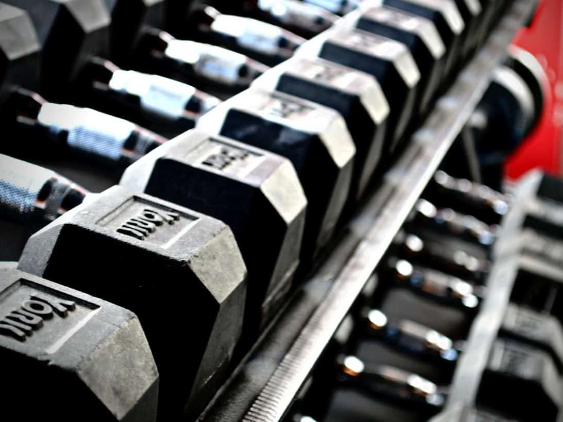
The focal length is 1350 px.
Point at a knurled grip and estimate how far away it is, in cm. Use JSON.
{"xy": [88, 129], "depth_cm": 131.9}
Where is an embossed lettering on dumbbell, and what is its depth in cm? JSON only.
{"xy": [32, 316], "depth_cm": 95.7}
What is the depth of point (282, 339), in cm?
123.7
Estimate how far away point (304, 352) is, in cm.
121.5
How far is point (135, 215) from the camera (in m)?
1.093
